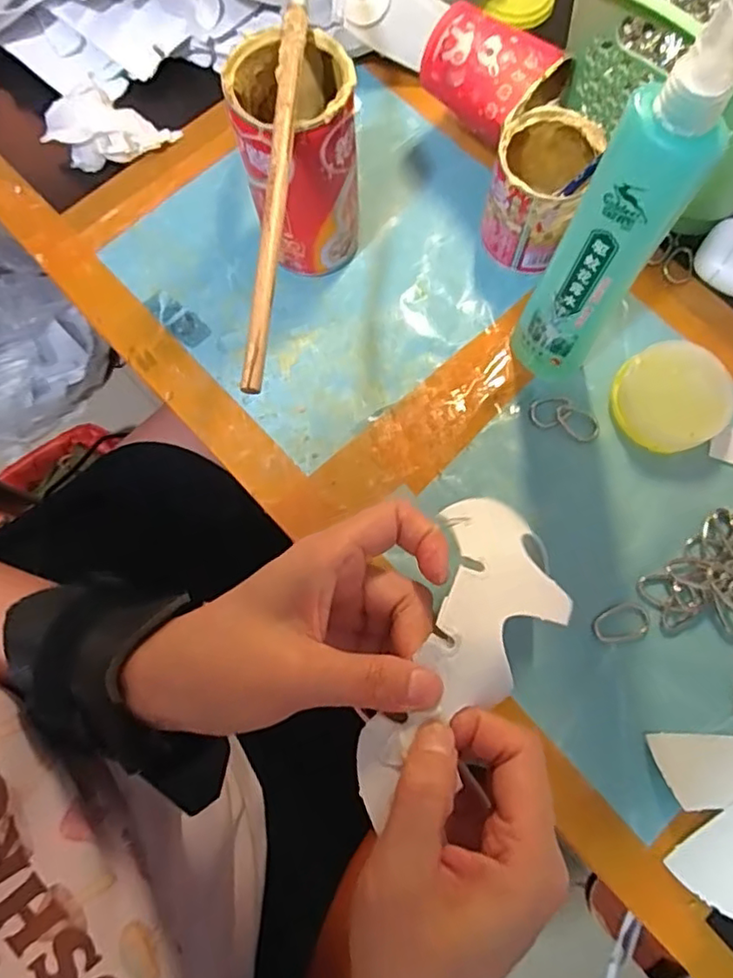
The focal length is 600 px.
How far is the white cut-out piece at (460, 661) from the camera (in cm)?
25.3
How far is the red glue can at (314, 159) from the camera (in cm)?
35.5
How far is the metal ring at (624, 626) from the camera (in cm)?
34.7
